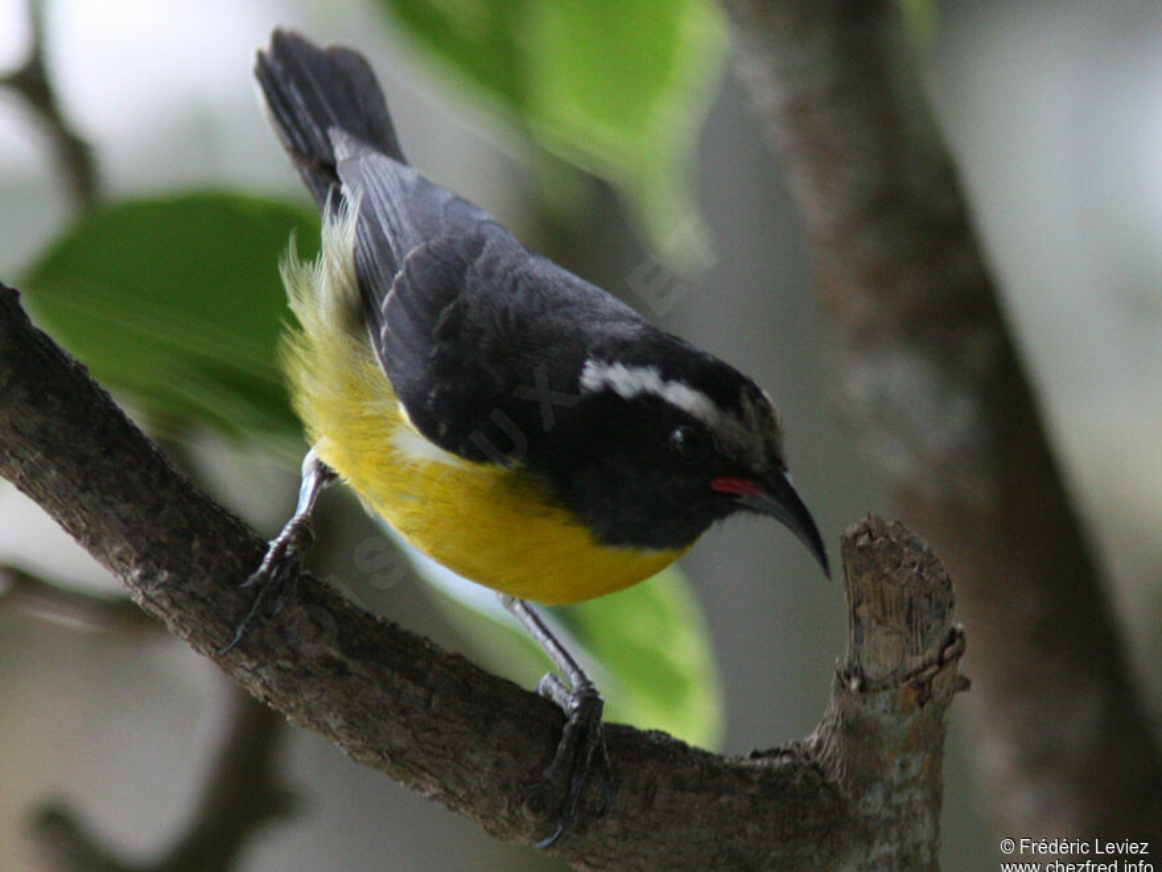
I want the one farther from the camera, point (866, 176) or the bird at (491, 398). Point (866, 176).
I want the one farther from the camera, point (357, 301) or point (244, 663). Point (357, 301).
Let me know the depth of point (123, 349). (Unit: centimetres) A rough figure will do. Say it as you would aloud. Twenty-three centimetres.
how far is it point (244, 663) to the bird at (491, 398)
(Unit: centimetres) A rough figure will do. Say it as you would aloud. Five centimetres.
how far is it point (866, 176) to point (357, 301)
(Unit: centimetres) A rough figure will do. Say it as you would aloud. Eight centimetres.
